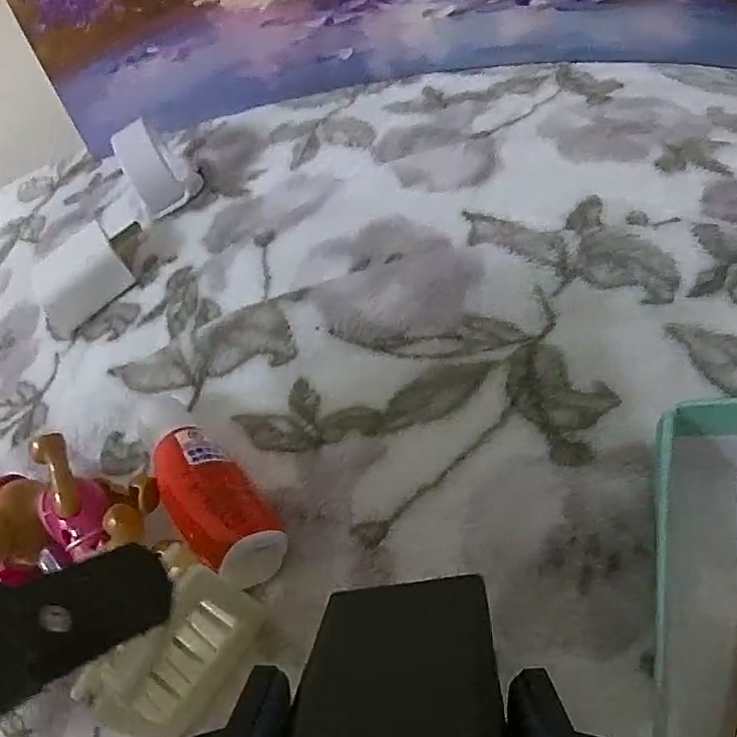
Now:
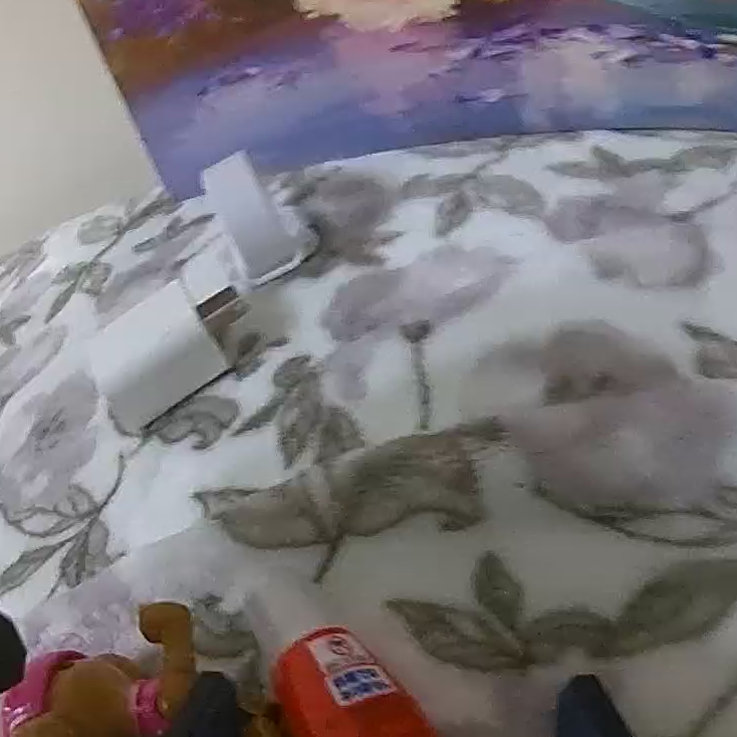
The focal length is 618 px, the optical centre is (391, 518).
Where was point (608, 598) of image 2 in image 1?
[380, 397]
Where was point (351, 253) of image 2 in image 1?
[227, 189]
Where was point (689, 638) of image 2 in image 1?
[437, 418]
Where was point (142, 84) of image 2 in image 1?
[64, 67]
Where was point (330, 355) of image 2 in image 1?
[206, 263]
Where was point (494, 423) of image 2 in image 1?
[304, 290]
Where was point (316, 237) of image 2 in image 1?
[201, 179]
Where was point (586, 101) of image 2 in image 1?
[421, 51]
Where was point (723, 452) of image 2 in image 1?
[468, 292]
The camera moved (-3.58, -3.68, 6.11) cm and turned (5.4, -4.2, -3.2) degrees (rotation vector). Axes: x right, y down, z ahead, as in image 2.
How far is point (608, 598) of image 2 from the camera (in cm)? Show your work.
In image 1: (380, 397)
Lens distortion: too large to triangulate
Depth by eye ≈ 12.9 cm
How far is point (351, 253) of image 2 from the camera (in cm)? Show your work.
In image 1: (227, 189)
Lens distortion: too large to triangulate
Depth by eye ≈ 21.8 cm
